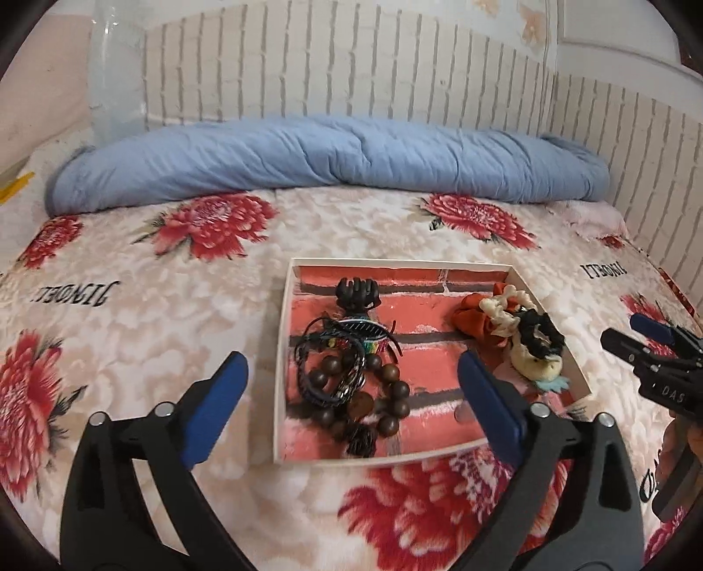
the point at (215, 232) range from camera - 17 in
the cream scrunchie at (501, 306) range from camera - 10 in
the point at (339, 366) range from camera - 10 in
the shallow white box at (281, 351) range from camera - 9 in
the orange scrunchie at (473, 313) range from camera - 11 in
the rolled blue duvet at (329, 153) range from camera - 23 in
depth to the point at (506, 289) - 11 in
